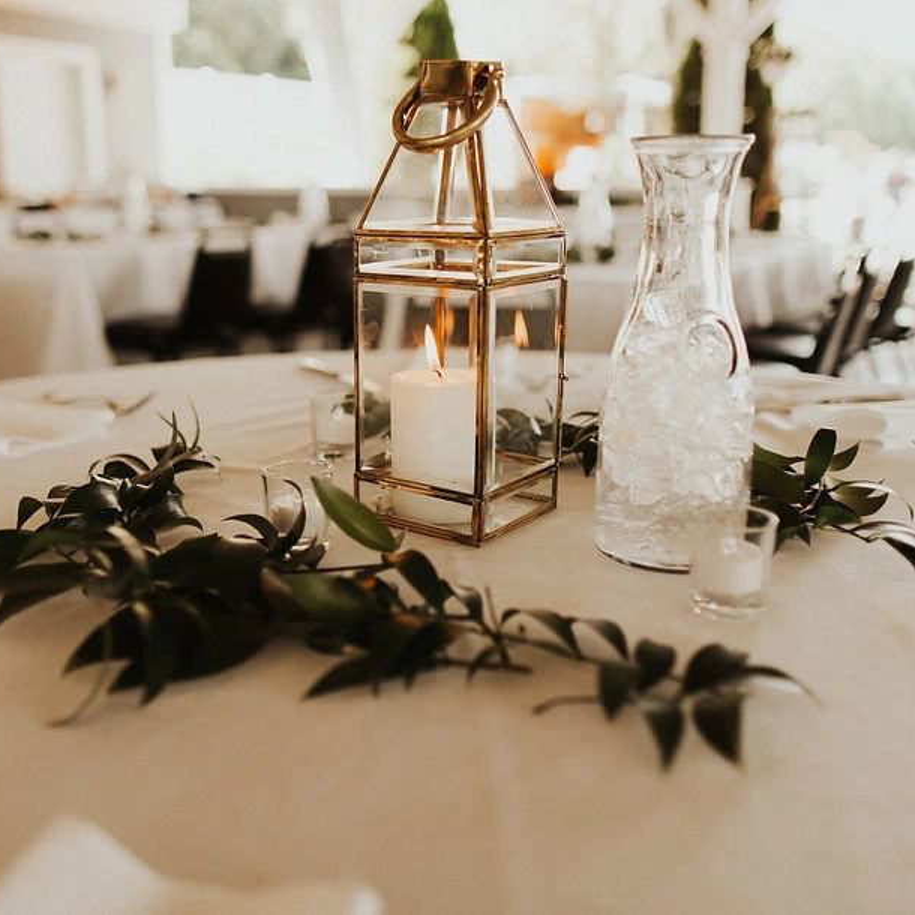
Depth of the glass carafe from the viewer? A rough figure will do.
675 mm
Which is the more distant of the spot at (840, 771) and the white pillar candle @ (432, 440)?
The white pillar candle @ (432, 440)
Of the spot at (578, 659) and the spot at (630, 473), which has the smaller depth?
The spot at (578, 659)
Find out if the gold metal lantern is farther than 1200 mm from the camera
Nope
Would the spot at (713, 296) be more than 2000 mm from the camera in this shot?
Nope
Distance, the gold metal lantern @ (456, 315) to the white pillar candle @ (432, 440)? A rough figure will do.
79 mm
